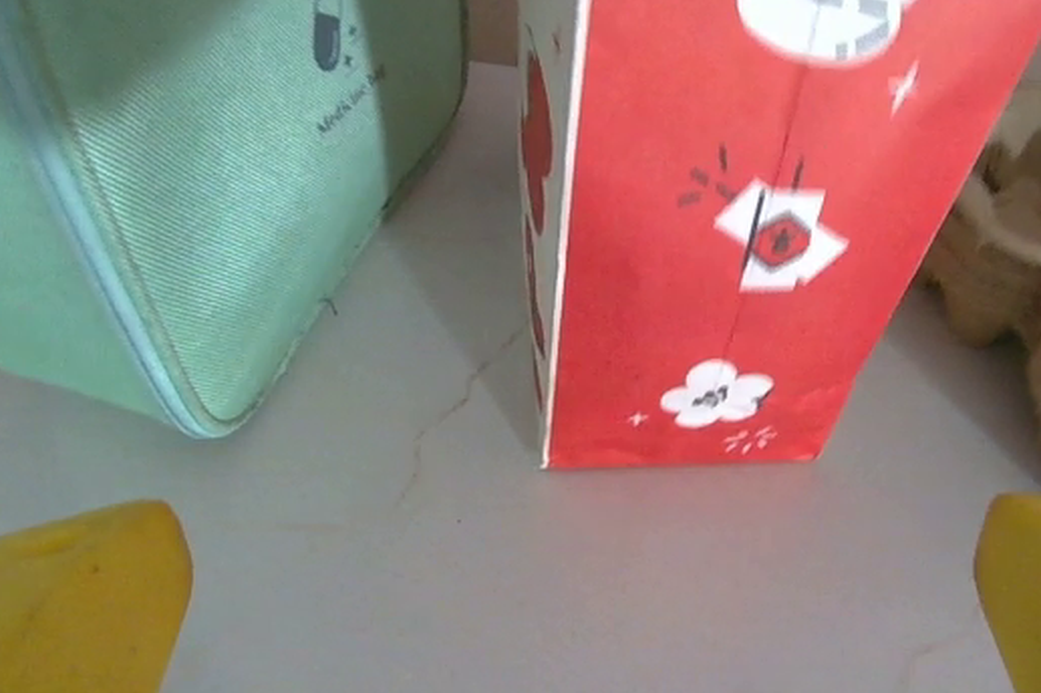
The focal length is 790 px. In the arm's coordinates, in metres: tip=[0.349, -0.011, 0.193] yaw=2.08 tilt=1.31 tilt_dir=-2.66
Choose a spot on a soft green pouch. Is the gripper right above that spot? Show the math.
Soft green pouch: pixel (164, 105)
Where the gripper would land: below the image
Gap right in the image ≈ -0.112 m
Gap up in the image ≈ 0.143 m
Image right, in the arm's axes = (cos(yaw), sin(yaw)) = (cos(2.08), sin(2.08)) = (-0.487, 0.873)
Image up, in the arm's axes = (-sin(yaw), cos(yaw)) = (-0.873, -0.487)
Move = gap right * image right + gap up * image up = -0.112 * (-0.487, 0.873) + 0.143 * (-0.873, -0.487) = (-0.070, -0.167) m
Goal = tip + move = (0.349, -0.011) + (-0.070, -0.167) = (0.279, -0.178) m
Distance to move = sqrt((-0.070)^2 + (-0.167)^2) = 0.181 m
Lined up (within 0.02 m)? 0.181 >= 0.02, so no
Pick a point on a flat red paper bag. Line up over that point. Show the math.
Flat red paper bag: pixel (808, 105)
Where the gripper would land: below the image
Gap right in the image ≈ 0.058 m
Gap up in the image ≈ 0.118 m
Image right, in the arm's axes = (cos(yaw), sin(yaw)) = (cos(2.08), sin(2.08)) = (-0.487, 0.873)
Image up, in the arm's axes = (-sin(yaw), cos(yaw)) = (-0.873, -0.487)
Move = gap right * image right + gap up * image up = 0.058 * (-0.487, 0.873) + 0.118 * (-0.873, -0.487) = (-0.131, -0.007) m
Goal = tip + move = (0.349, -0.011) + (-0.131, -0.007) = (0.218, -0.018) m
Distance to move = sqrt((-0.131)^2 + (-0.007)^2) = 0.131 m
Lined up to begin with (within 0.02 m)? 0.131 >= 0.02, so no
